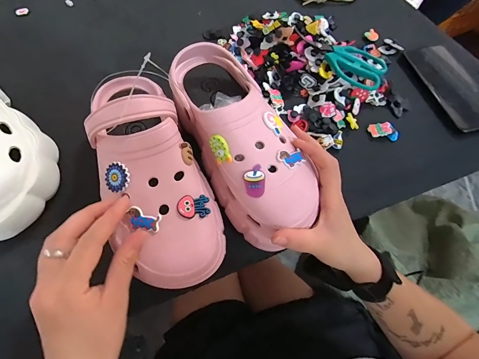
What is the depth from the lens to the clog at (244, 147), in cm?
28.2
